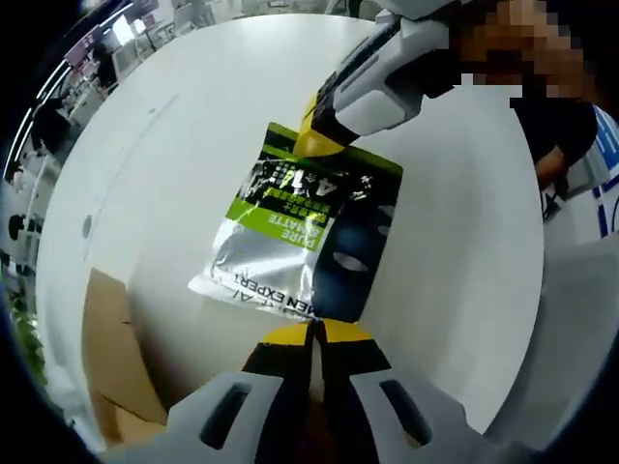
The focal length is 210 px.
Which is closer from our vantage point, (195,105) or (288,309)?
(288,309)

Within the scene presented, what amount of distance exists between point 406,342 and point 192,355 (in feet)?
0.539

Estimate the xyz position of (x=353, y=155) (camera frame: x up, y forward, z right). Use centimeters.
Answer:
(6.1, 15.7, 3.0)

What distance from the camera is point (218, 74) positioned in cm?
21.6

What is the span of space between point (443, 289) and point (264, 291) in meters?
0.132

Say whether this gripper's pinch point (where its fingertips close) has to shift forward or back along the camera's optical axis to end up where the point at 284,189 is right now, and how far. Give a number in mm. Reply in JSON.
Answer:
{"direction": "forward", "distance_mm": 27}

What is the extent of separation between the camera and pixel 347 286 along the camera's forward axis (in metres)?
0.132

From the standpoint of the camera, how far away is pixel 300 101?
185 mm

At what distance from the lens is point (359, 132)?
92mm

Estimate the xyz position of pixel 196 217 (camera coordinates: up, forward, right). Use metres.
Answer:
(0.011, 0.150, -0.100)

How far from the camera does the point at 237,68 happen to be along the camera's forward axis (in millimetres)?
218

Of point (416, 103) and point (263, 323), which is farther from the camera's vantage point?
point (263, 323)

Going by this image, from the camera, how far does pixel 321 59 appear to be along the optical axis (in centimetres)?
21.4

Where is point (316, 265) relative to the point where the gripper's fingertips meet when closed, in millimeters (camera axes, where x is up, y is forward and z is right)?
(27, 12, 2)

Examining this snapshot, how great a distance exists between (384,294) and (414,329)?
0.037 m

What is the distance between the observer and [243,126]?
0.177m

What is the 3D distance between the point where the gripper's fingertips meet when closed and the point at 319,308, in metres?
0.006

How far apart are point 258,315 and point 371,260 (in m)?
0.087

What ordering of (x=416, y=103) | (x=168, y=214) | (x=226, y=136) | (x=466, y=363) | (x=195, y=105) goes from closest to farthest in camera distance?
(x=416, y=103)
(x=466, y=363)
(x=168, y=214)
(x=226, y=136)
(x=195, y=105)

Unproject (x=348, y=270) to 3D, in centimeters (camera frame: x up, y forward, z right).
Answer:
(-2.7, 13.5, 2.1)

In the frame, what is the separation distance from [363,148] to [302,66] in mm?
166

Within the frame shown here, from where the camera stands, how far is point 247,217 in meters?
0.146

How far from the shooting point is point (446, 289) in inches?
5.12

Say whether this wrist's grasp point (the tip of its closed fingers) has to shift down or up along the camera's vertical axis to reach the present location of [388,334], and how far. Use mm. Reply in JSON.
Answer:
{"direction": "down", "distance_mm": 22}

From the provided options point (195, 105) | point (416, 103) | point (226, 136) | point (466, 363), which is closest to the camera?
point (416, 103)

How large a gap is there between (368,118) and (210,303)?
0.508ft
